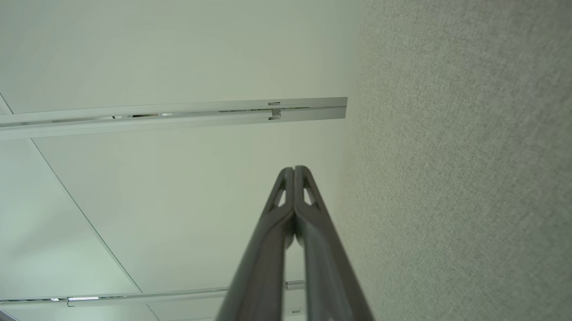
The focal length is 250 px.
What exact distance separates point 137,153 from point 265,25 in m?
0.514

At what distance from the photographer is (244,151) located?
2.504ft

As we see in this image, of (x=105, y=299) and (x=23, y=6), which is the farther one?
(x=105, y=299)

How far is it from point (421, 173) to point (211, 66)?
56.7 centimetres

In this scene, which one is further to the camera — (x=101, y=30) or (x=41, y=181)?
(x=41, y=181)

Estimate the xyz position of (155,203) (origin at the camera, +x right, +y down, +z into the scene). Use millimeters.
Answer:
(-439, 145, 835)

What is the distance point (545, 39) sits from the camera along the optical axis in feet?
0.343

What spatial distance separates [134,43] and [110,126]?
233 millimetres

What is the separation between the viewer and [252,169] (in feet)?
2.642

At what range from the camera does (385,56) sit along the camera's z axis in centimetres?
25.8

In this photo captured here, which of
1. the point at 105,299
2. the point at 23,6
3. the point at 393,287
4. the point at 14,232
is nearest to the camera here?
the point at 393,287

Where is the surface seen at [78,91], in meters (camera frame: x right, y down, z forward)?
(-0.522, -0.173, 0.603)

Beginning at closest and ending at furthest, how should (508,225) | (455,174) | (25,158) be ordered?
(508,225)
(455,174)
(25,158)

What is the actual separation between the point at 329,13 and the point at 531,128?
0.578 metres

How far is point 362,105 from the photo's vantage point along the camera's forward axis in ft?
1.086

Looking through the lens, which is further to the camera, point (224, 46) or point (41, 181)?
point (41, 181)

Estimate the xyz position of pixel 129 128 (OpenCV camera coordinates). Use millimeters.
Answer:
(-425, -87, 664)

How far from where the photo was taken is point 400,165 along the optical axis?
0.236 metres

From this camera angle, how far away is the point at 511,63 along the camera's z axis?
121 mm

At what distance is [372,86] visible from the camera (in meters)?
0.296

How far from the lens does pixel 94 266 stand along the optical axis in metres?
0.944

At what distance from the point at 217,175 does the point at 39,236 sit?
67.5 cm

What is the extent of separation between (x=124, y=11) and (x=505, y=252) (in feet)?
2.397
